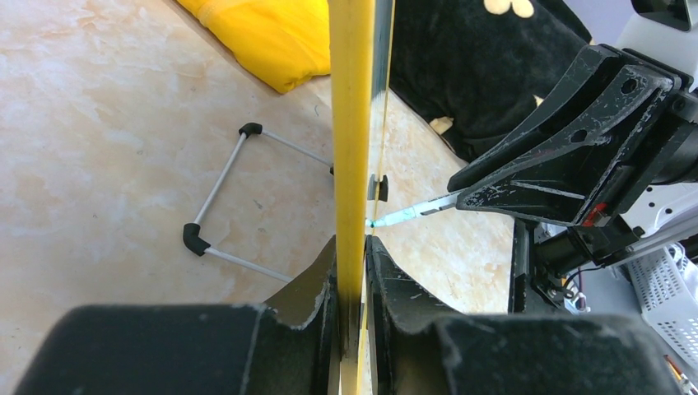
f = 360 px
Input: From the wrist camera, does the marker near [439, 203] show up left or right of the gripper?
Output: right
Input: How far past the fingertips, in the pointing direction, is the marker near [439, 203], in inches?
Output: around 3 in
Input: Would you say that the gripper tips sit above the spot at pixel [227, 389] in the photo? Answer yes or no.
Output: yes
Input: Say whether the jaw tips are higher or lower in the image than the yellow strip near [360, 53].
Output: lower
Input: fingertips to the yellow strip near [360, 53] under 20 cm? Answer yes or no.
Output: yes
